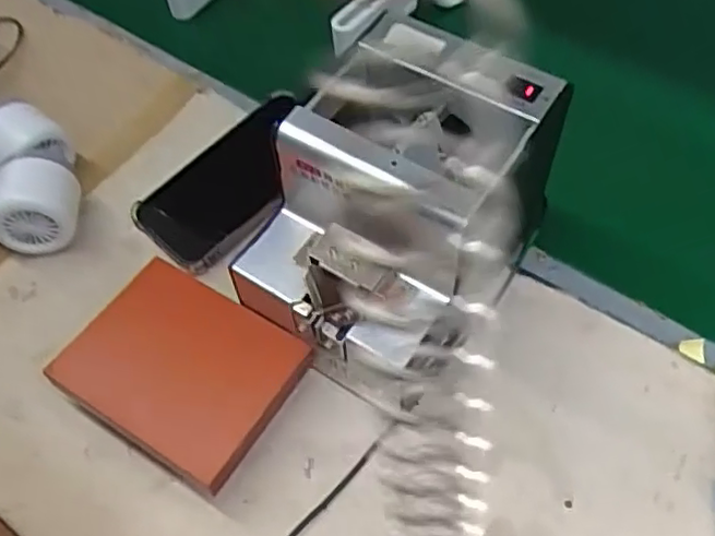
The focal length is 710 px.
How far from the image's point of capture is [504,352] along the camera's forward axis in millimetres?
471

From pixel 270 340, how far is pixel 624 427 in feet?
0.745

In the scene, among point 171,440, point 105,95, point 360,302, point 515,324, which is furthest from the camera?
point 105,95

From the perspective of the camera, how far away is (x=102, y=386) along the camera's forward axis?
1.461ft

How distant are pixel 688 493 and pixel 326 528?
0.211m

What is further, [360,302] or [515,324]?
[515,324]

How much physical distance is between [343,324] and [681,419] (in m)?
0.220

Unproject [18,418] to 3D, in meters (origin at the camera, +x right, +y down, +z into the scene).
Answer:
(-0.223, 0.099, 0.468)

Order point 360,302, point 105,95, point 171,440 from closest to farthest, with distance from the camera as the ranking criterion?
point 360,302, point 171,440, point 105,95

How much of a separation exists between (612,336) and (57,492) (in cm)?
36.3

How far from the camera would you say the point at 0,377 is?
480mm

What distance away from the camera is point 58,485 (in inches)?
17.09

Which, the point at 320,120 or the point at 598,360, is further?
the point at 598,360

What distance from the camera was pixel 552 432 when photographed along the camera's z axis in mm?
438

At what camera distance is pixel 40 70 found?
733 mm

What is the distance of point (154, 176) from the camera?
56.5 cm

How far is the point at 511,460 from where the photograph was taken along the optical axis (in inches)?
16.75

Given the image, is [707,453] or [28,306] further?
[28,306]

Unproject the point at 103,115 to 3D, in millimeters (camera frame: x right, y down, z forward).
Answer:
(-252, -152, 709)

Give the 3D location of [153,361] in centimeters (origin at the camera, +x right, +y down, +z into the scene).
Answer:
(-13.0, 6.0, 45.4)

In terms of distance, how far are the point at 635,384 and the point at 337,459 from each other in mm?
195

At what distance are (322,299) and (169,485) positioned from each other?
150 mm

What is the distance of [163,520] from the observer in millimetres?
422
